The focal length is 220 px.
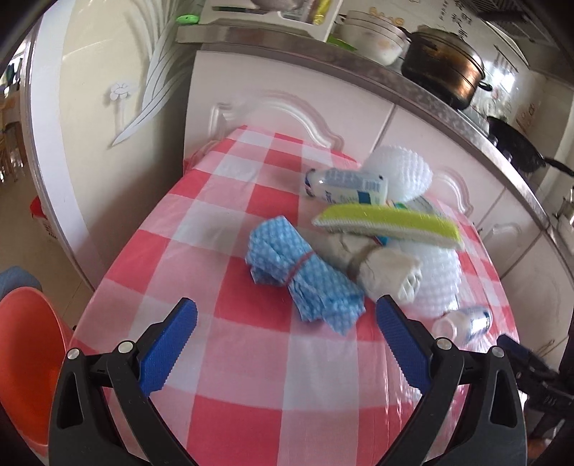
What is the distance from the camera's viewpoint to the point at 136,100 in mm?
297

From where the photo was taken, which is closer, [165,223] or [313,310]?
[313,310]

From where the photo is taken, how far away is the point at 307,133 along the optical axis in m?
0.397

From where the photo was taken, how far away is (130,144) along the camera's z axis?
13.65 inches

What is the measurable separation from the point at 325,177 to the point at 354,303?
0.152 metres

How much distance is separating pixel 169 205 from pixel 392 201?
244mm

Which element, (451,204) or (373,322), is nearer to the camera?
(373,322)

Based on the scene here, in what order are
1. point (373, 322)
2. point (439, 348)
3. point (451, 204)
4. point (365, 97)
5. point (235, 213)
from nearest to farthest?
point (439, 348) → point (373, 322) → point (235, 213) → point (365, 97) → point (451, 204)

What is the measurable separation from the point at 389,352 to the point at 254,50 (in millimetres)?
472

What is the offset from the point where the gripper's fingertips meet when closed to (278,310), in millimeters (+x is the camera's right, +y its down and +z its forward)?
(-8, 20, 27)

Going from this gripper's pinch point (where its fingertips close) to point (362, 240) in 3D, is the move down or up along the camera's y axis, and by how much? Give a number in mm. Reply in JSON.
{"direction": "up", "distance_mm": 32}

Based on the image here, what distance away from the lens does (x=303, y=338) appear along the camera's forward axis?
0.482ft

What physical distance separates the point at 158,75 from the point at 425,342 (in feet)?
1.814

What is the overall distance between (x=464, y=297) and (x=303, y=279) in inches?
9.93

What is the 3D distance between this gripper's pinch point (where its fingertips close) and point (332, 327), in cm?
4.5

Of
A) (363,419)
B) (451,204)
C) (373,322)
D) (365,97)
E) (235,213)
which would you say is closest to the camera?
(363,419)

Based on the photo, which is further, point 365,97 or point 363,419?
point 365,97

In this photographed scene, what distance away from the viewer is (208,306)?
14.4 cm

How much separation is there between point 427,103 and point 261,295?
418mm

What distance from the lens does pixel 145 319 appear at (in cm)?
12.1

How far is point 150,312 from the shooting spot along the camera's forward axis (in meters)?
0.126

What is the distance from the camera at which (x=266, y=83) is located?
1.099ft

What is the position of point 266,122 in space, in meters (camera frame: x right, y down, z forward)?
(-0.043, -0.224, 0.389)

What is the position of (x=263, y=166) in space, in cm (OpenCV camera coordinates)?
(-3.4, -9.7, 29.2)

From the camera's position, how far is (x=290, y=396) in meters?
0.115

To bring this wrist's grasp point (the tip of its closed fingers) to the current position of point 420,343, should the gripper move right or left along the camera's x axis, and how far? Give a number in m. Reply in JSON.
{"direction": "right", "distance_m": 0.051}

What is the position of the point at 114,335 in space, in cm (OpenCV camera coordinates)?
(-11.8, 6.7, 10.4)
